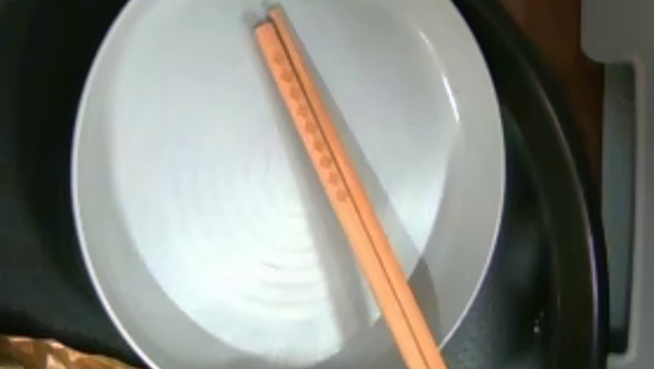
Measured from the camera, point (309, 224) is 0.305m away.
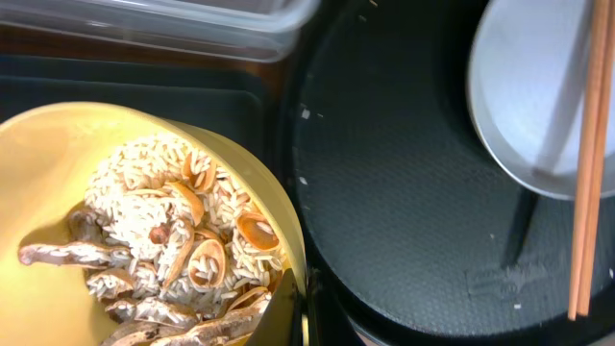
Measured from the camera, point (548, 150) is 0.243m away.
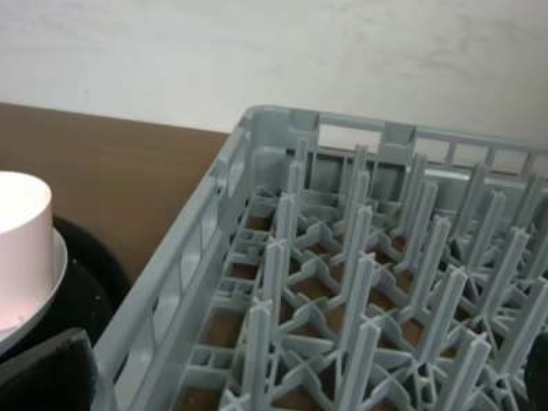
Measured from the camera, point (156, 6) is 0.560m away.
